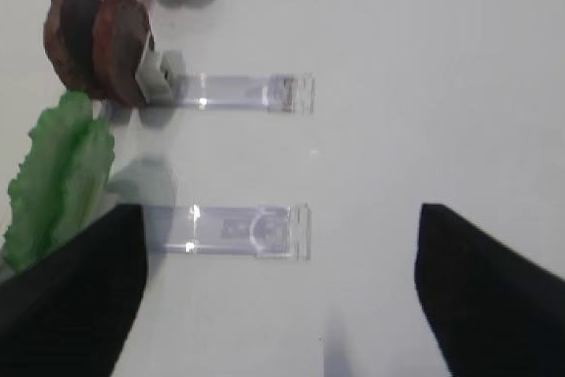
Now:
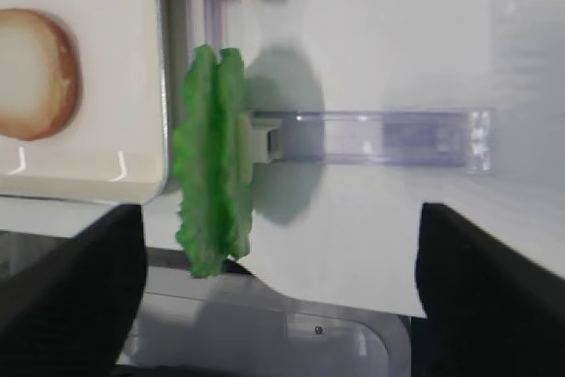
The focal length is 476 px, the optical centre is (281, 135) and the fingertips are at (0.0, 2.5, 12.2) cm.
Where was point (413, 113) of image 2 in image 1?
[248, 208]
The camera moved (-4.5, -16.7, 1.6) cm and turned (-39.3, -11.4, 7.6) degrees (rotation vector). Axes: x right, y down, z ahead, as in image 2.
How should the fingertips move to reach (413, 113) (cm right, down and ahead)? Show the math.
Match in image 1: (248, 208)
Lens distortion: small
Without the rotation = (248, 208) rotated by (39.3, 11.4, -7.6) degrees = (336, -150)
Disparity in y = -150 - 113 = -263 px
Pixels from centre = -150 - 135 = -285 px
Depth = (focal length * move down - pixels from centre * move ahead) / disparity = (476 * (-16.7) - (-285) * 1.6) / (-263) = (-7949.2 - (-456)) / (-263) = -7493.2 / (-263) = 28.5 cm
Right of the camera = (x - centre x) * depth / focal length = (413 - 281) * 28.5 / 476 = 7.9 cm
Down from the camera = (y - centre y) * depth / focal length = (113 - 135) * 28.5 / 476 = -1.3 cm
From the fingertips = (right, down, depth) - fingertips = (7.9, -1.3, 28.5) - (0.0, 2.5, 12.2) = (7.9, -3.8, 16.3) cm
Between the fingers? no
